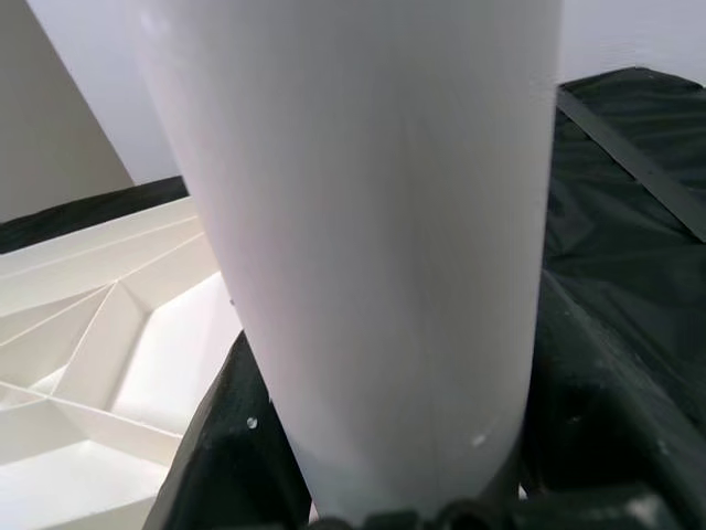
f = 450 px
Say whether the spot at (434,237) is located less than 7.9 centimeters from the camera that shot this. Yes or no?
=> Yes.
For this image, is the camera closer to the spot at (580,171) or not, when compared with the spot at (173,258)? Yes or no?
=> No.
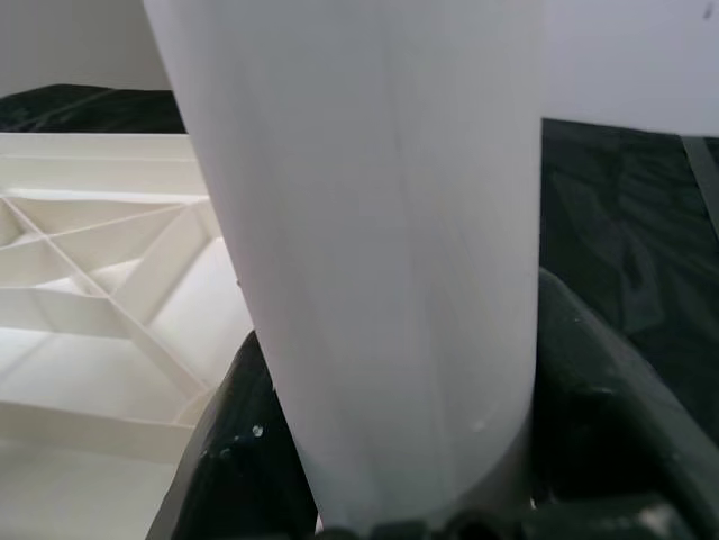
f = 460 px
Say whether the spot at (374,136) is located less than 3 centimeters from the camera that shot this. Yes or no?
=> No.
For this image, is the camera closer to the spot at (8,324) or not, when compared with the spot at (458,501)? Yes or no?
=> No.
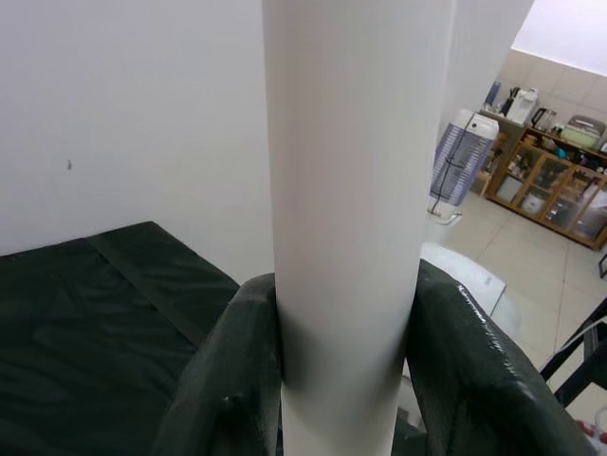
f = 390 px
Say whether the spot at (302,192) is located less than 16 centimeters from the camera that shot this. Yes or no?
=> Yes.
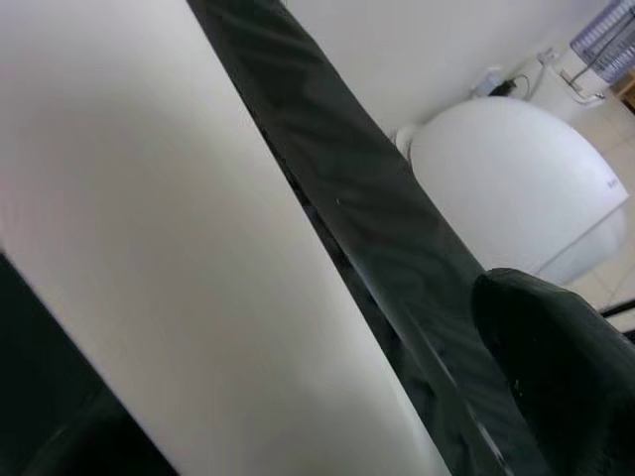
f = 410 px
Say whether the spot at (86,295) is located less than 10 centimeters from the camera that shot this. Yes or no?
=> Yes.
